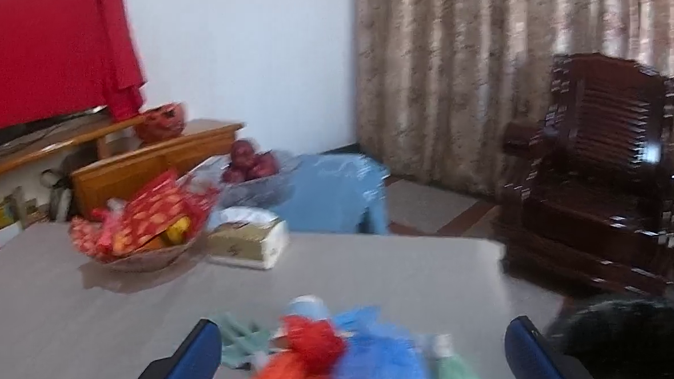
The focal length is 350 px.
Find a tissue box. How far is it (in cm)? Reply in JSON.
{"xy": [247, 236], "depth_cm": 54.7}
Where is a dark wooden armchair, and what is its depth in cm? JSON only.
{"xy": [597, 203], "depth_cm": 118.5}
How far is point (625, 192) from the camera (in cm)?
134.7
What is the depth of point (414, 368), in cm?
28.7
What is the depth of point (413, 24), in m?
2.073
